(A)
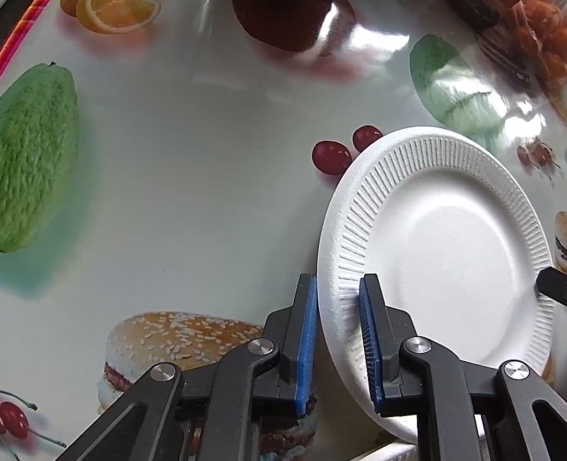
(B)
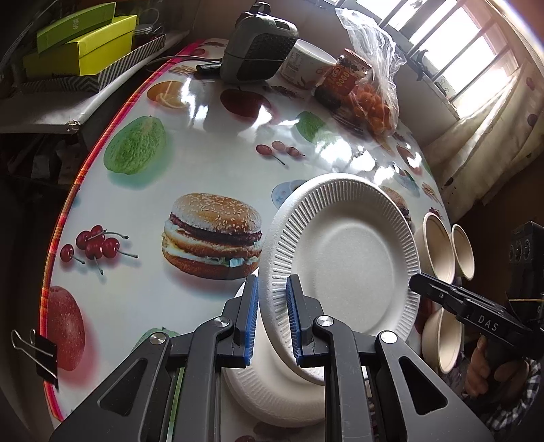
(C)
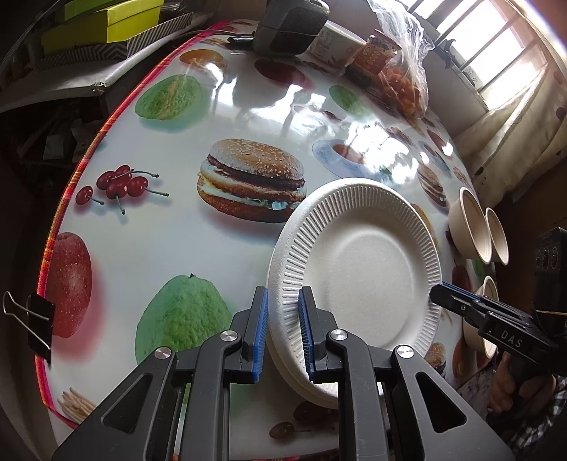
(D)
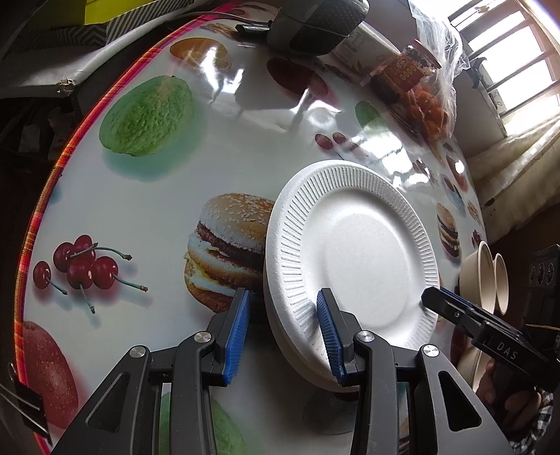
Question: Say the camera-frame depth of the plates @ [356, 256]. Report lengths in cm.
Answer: 15.7cm.

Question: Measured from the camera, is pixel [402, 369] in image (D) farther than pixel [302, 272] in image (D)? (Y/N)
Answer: N.

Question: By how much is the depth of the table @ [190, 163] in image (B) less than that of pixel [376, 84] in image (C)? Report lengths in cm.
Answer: 15.8cm.

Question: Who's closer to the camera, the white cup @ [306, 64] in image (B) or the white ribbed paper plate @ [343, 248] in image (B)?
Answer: The white ribbed paper plate.

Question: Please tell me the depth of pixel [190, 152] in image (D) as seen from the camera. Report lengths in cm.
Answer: 14.1cm.

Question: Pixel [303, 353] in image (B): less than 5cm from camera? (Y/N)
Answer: N.

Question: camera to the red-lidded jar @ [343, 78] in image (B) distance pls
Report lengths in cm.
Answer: 30.9cm.

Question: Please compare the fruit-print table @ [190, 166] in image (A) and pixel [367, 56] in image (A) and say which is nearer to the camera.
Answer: The fruit-print table @ [190, 166] in image (A).

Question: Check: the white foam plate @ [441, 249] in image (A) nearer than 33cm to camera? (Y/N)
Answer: Y.

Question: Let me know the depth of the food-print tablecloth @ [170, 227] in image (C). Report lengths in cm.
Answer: 14.2cm.

